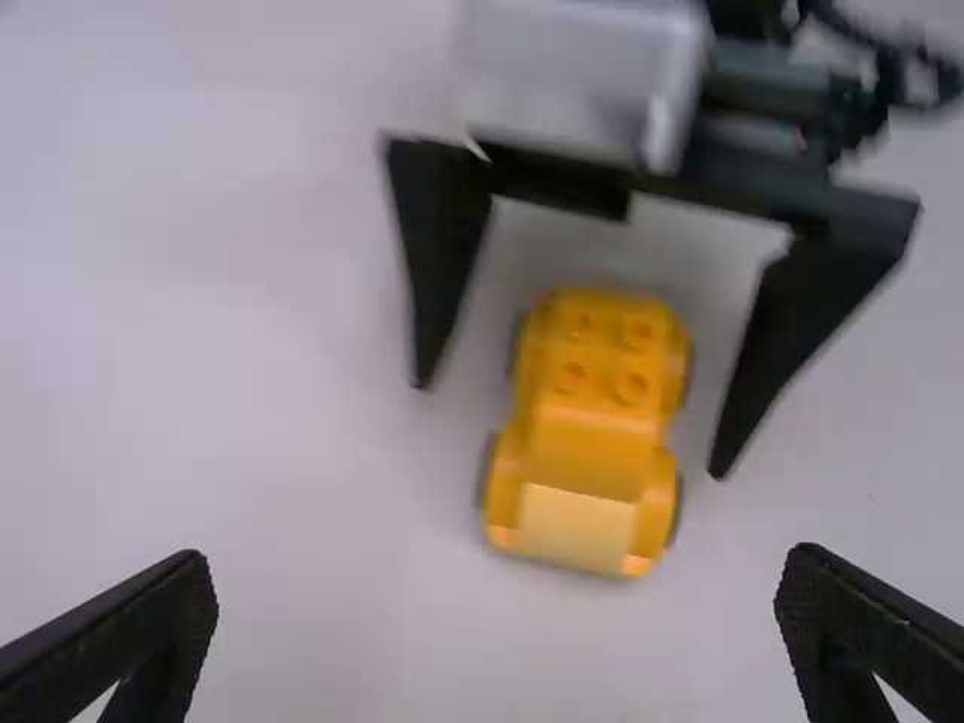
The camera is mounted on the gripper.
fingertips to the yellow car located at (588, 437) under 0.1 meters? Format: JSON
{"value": true}
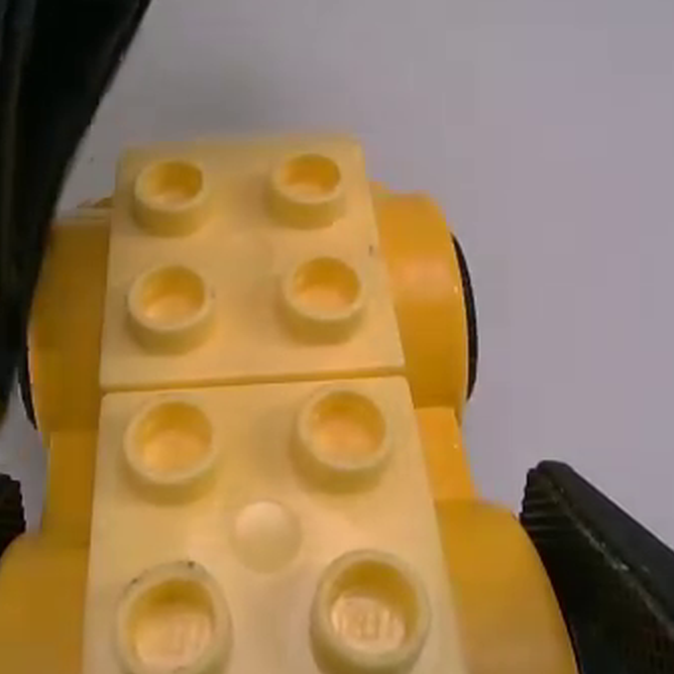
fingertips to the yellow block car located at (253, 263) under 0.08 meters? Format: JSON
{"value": true}
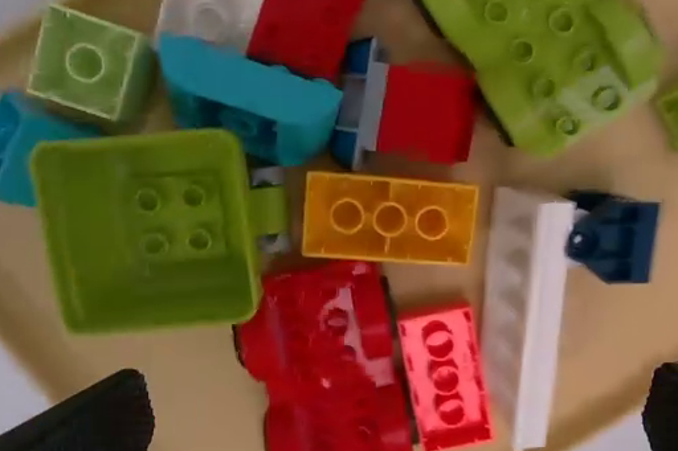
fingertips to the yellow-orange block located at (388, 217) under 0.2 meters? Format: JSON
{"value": true}
